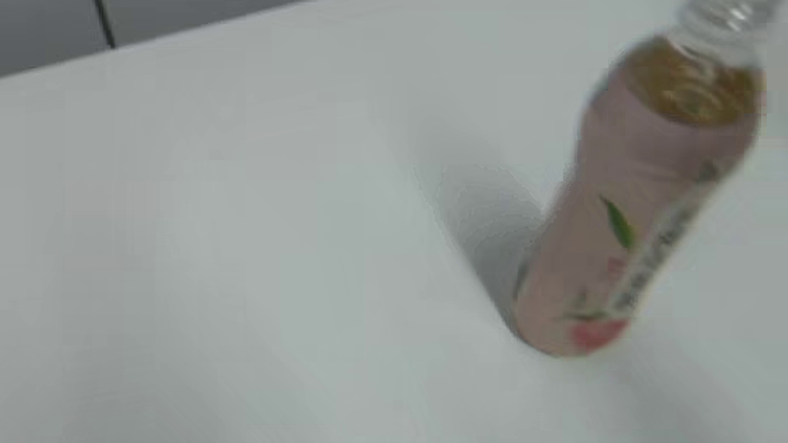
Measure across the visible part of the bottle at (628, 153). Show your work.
Physical span ≈ 5.7 cm
Endpoints: (582, 121), (702, 204)
Span in pixels = sqrt((702 - 582)^2 + (204 - 121)^2) = 146 px
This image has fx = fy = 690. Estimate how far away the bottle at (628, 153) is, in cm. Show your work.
Distance = focal length * physical span / span in pixels = 690 * 5.7 / 146 = 26.9 cm
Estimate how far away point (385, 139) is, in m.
0.480
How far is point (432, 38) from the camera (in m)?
0.535
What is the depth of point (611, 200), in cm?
28.5
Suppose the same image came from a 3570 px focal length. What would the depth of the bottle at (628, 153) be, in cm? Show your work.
Distance = focal length * physical span / span in pixels = 3570 * 5.7 / 146 = 139.4 cm
